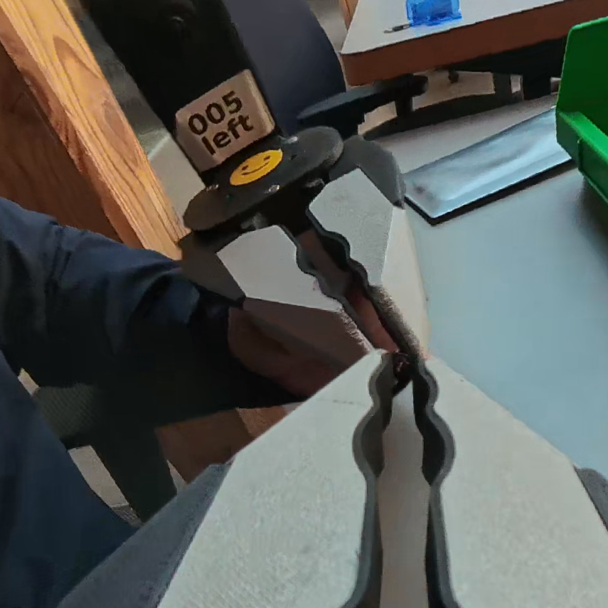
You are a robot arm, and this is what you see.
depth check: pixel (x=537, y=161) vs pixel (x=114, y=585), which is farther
pixel (x=537, y=161)
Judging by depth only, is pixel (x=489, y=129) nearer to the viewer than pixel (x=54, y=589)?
no
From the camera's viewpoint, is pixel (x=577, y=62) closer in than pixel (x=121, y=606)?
no
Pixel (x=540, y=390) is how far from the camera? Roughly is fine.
approx. 0.28 meters
